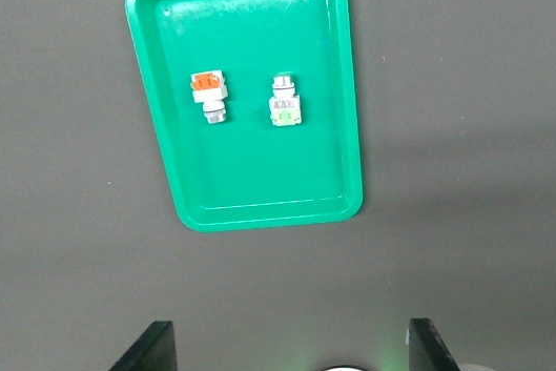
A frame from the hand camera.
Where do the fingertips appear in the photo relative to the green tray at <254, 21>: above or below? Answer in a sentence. The fingertips appear below the green tray at <254, 21> in the photo.
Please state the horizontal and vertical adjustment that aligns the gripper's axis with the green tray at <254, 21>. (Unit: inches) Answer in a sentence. The lateral and vertical move bringing the gripper in line with the green tray at <254, 21> is 3in to the left and 10in up.
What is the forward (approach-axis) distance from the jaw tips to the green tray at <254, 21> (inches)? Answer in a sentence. To be level with the green tray at <254, 21>, the gripper must still advance 14in.
